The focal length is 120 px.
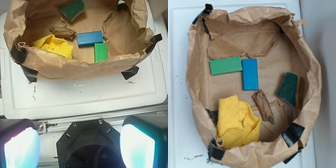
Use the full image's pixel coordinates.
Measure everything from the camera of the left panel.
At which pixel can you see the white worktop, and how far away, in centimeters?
(84, 96), 28.4 centimeters

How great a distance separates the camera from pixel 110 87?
28.9 centimetres

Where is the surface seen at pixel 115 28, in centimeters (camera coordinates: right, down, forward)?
(8.1, -14.1, 29.7)

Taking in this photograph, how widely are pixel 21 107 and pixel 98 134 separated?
19.5 cm

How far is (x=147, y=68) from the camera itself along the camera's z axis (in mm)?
298

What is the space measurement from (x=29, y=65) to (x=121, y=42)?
0.232 meters

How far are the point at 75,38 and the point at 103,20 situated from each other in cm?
8.0

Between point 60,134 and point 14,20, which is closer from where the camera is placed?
point 14,20

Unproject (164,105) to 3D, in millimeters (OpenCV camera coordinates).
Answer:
(204, 55, 291)

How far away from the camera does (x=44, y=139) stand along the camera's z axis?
288 millimetres

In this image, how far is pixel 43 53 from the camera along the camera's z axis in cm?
15.6

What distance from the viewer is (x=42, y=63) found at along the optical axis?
16.2 cm

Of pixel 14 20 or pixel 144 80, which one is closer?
pixel 14 20

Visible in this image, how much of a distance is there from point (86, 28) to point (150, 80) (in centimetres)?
20.8

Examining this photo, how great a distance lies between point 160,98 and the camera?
291 mm

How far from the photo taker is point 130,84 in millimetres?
292

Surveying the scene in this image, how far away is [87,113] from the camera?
0.923 feet
